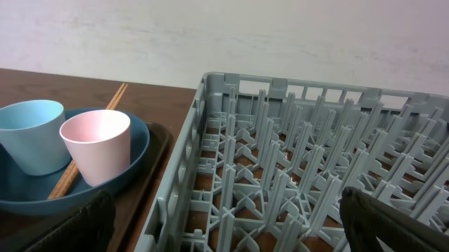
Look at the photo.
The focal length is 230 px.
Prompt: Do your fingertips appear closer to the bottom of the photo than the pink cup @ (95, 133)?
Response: Yes.

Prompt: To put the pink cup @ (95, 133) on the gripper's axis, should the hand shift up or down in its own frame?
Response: Down.

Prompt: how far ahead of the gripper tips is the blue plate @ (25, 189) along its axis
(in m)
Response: 0.152 meters.

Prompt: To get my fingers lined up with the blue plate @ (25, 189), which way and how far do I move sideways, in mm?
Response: Left by 250 millimeters.

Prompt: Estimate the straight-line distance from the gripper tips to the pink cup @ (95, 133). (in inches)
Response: 10.7 inches.

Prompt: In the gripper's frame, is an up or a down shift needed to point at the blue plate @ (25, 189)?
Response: Down.

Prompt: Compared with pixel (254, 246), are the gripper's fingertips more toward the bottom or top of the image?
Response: Top.

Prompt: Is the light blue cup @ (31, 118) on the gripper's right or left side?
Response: Left.

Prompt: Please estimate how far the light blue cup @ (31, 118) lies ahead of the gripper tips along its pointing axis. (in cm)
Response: 21.2 centimeters.

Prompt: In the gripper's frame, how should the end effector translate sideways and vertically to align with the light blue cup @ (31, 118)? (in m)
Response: Left by 0.264 meters; down by 0.050 meters.

